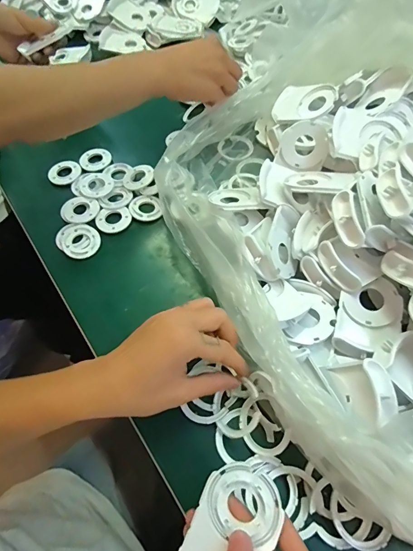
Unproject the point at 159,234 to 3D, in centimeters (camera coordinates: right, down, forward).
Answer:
(-5.8, -5.1, 43.9)

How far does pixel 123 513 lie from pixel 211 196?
1.335 ft

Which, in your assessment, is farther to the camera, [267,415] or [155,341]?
[267,415]

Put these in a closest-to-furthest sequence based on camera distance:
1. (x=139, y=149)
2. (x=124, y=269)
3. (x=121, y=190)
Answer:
(x=124, y=269)
(x=121, y=190)
(x=139, y=149)

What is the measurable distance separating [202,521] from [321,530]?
0.10 meters

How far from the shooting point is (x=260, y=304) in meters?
0.32

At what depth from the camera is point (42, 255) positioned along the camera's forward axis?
42.9 cm

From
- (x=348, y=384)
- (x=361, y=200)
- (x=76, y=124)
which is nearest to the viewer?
(x=348, y=384)

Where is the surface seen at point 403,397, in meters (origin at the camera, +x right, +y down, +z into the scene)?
(0.157, 0.097, 0.282)

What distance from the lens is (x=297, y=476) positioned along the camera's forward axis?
300mm

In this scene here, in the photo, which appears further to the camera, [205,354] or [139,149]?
[139,149]

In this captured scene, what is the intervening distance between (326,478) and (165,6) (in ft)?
2.90

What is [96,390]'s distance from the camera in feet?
0.90

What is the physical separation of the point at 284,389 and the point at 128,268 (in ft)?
0.77

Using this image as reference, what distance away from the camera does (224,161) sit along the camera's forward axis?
50.5 centimetres

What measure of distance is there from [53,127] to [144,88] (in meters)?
0.11

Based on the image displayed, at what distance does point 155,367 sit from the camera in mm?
270

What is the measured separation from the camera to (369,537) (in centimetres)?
28.0

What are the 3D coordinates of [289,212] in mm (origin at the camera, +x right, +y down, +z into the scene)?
(92, -70, 394)

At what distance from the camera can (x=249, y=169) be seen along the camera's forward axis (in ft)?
1.61

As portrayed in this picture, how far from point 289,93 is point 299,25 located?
0.488ft

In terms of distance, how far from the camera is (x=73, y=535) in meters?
0.39

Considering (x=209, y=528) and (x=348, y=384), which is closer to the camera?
(x=209, y=528)
